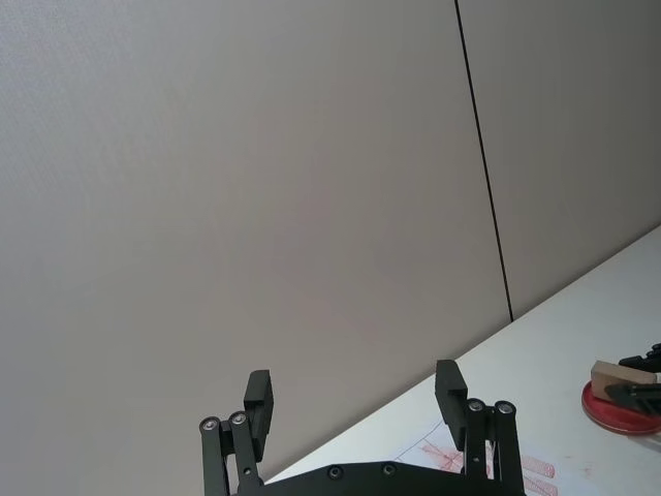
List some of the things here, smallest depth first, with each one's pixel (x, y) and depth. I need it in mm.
paper with red drawing: [543, 475]; 318 mm
red plate: [608, 415]; 343 mm

